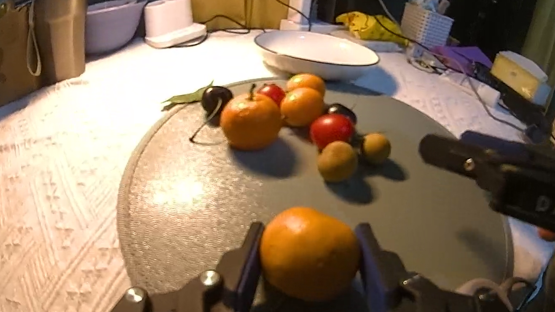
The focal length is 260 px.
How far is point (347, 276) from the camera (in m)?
0.092
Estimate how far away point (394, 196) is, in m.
0.172
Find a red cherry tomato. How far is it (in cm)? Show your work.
Pixel: (330, 129)
Opposite edges: (309, 135), (352, 124)
Span in the image = sqrt((352 - 309)^2 + (135 - 124)^2) = 44 px
Real span: about 3.2 cm
Depth = focal length * real span / span in the image = 260 * 3.2 / 44 = 18.9 cm
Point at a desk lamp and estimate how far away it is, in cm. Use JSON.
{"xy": [168, 18], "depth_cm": 34.5}
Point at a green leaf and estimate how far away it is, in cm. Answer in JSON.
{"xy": [184, 98], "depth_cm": 22.4}
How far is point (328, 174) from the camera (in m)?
0.164
